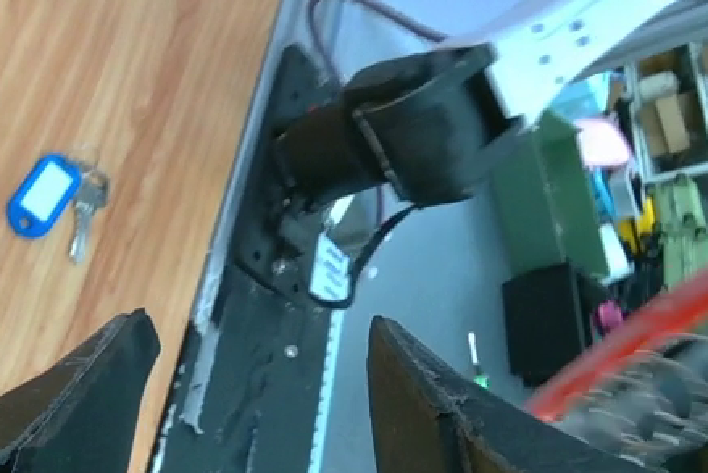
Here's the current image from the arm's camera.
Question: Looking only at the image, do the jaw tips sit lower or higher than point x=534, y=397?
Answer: higher

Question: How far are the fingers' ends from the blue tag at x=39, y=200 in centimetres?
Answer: 20.6 cm

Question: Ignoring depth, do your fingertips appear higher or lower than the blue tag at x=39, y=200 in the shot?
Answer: lower

